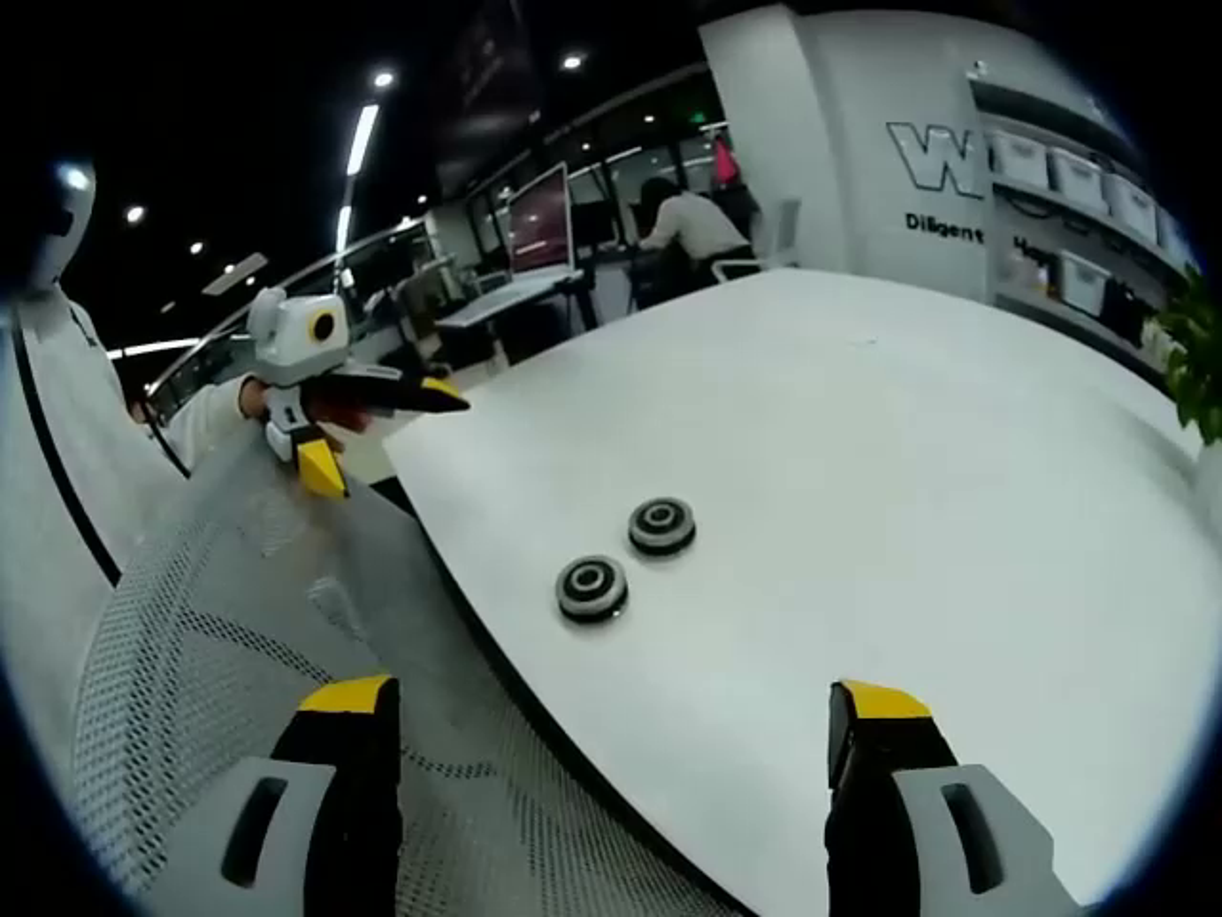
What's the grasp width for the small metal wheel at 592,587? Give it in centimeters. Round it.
4 cm.
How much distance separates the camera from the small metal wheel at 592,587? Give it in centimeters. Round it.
22 cm.
